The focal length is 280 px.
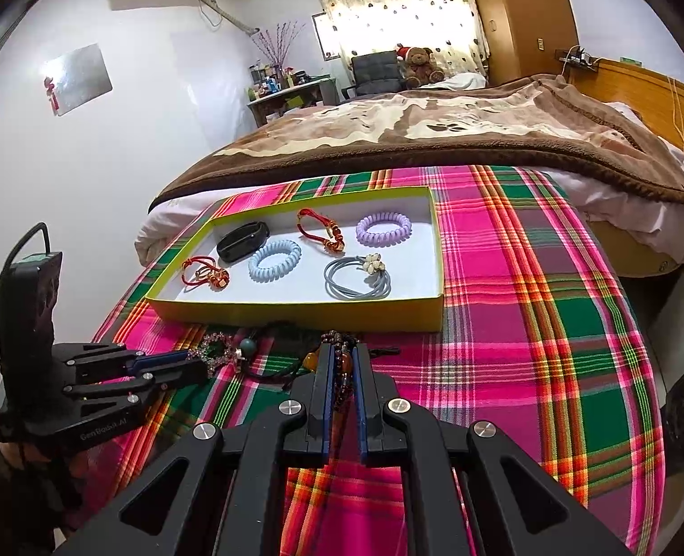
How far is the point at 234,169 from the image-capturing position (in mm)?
647

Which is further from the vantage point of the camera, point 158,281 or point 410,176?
point 410,176

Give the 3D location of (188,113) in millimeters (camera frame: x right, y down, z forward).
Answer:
(-1088, -1176, 1483)

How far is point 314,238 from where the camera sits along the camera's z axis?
283 millimetres

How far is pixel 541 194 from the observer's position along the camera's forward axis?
0.828 ft

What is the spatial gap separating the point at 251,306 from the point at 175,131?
6.251 feet

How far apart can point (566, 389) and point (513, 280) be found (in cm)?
9.5

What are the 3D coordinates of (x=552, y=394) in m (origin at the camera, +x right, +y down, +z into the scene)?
(0.122, 0.066, 0.115)

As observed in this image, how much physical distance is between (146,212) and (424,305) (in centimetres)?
171.1

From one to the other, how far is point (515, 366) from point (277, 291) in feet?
0.638

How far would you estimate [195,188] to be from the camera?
0.674 meters

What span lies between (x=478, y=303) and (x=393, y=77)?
2472 mm

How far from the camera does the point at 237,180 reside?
63.2 centimetres

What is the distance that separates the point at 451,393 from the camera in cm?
13.9

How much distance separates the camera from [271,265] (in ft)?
0.885

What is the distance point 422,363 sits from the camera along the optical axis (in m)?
0.158

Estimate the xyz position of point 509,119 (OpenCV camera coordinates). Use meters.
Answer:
(0.633, -0.601, 0.779)

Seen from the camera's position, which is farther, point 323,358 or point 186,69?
point 186,69

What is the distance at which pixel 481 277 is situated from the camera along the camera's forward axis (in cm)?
19.4

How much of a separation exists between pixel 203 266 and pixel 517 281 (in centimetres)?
32.0

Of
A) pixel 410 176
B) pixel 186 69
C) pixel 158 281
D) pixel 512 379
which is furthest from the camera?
pixel 186 69

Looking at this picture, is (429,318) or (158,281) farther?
(158,281)

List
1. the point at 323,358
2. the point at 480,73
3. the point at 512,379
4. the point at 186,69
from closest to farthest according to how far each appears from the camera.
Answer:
the point at 323,358, the point at 512,379, the point at 186,69, the point at 480,73
